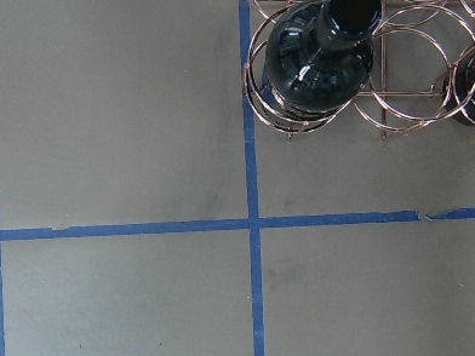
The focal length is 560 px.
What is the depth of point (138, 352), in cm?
52.6
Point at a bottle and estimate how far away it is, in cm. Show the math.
Position in the image: (318, 65)
Edges: (269, 39), (373, 56)
Size in pixels = √((373 − 269)² + (56 − 39)²) = 105 px
Physical size ≈ 6.8 cm
Depth = focal length × physical size / size in pixels = 560 × 6.8 / 105 = 36.3 cm
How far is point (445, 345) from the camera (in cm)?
52.4
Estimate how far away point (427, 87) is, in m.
0.520
